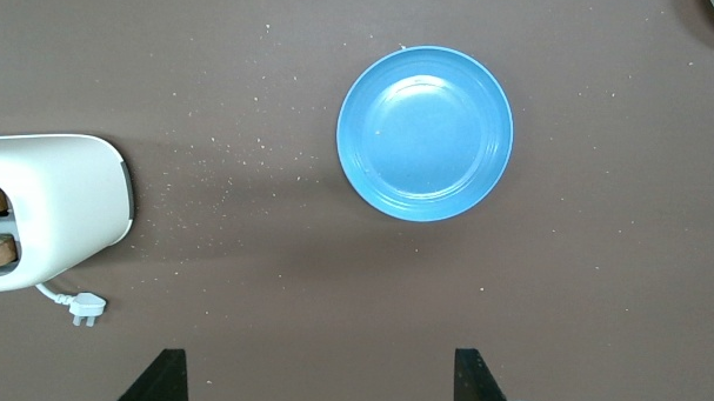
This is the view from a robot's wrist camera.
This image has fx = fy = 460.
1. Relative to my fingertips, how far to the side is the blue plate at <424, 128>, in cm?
right: 9.4 centimeters
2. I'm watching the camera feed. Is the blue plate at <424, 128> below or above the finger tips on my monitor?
above
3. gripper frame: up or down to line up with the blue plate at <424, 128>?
up
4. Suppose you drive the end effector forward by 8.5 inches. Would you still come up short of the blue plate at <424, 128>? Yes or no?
yes
